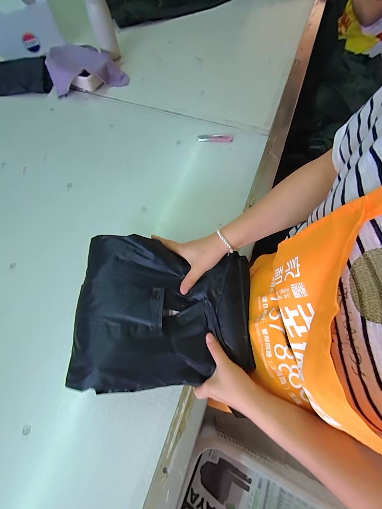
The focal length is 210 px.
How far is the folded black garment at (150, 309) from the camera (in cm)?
35.3
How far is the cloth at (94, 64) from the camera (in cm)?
71.6
